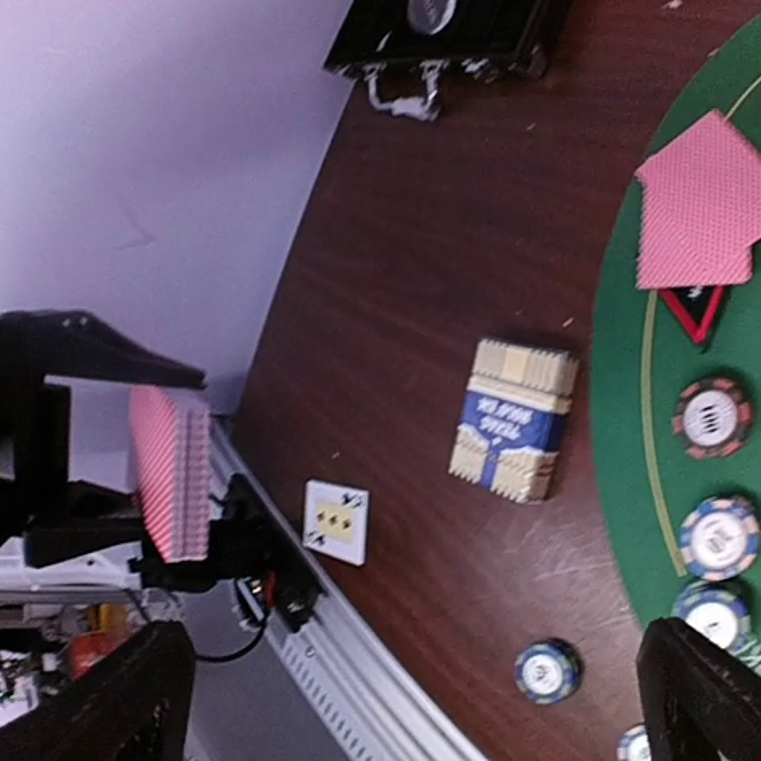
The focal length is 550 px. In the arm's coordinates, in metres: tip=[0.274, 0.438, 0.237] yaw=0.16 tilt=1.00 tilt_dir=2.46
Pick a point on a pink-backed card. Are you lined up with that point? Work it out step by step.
Pink-backed card: at (716, 197)
Where the gripper would land if lowered vertically: (718, 554)
Gap right in the image: about 0.029 m
Gap up in the image: about 0.184 m
Image right, in the arm's axes = (cos(yaw), sin(yaw)) = (cos(0.16), sin(0.16)) = (0.987, 0.159)
Image up, in the arm's axes = (-sin(yaw), cos(yaw)) = (-0.159, 0.987)
Move = gap right * image right + gap up * image up = 0.029 * (0.987, 0.159) + 0.184 * (-0.159, 0.987) = (-0.001, 0.186) m
Target = tip + move = (0.274, 0.438) + (-0.001, 0.186) = (0.273, 0.624) m
Distance to move = sqrt((-0.001)^2 + 0.186^2) = 0.186 m
Lined up (within 0.02 m)? 0.186 >= 0.02, so no
